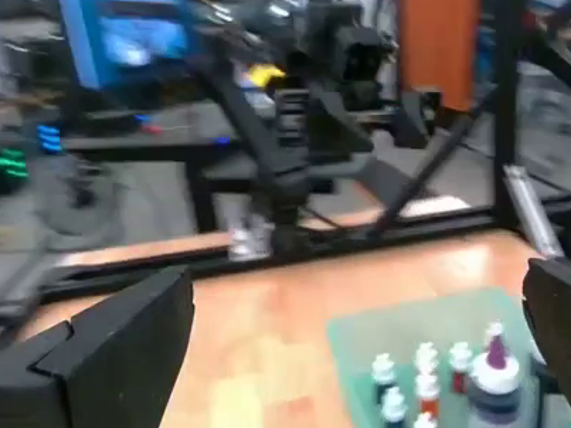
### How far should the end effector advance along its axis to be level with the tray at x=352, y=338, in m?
0.314 m

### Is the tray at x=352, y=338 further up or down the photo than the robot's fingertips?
down

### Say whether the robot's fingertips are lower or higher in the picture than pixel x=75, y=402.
higher

